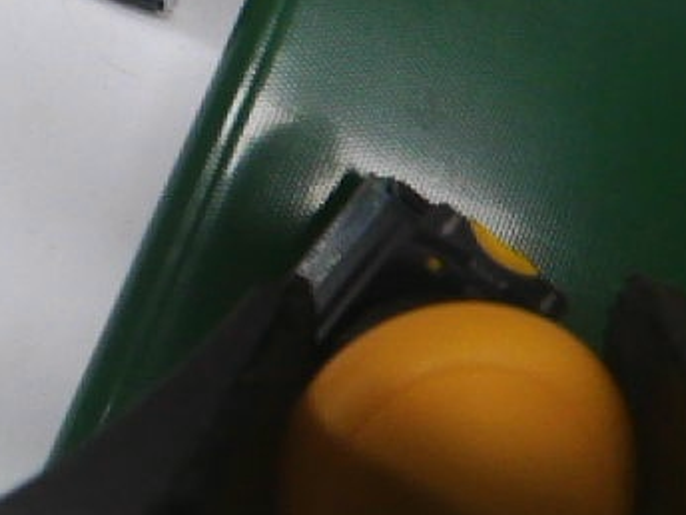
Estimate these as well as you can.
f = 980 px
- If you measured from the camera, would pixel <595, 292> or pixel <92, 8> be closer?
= pixel <595, 292>
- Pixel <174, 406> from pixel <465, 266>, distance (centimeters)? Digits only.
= 5.6
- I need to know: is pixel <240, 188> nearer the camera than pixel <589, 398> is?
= nope
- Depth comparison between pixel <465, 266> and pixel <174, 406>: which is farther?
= pixel <465, 266>
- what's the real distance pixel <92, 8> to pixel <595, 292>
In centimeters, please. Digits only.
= 14.5
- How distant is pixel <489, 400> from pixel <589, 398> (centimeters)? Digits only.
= 1.2
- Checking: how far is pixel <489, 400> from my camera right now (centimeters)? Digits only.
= 10.6
